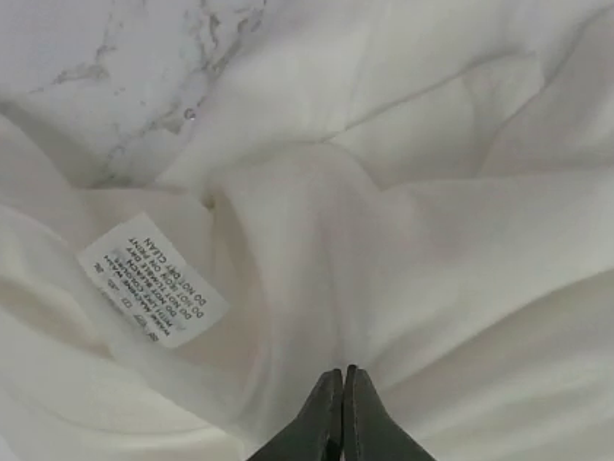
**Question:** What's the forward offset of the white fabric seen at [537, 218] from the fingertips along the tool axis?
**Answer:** 5.1 cm along the approach axis.

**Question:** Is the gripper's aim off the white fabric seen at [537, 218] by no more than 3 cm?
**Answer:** no

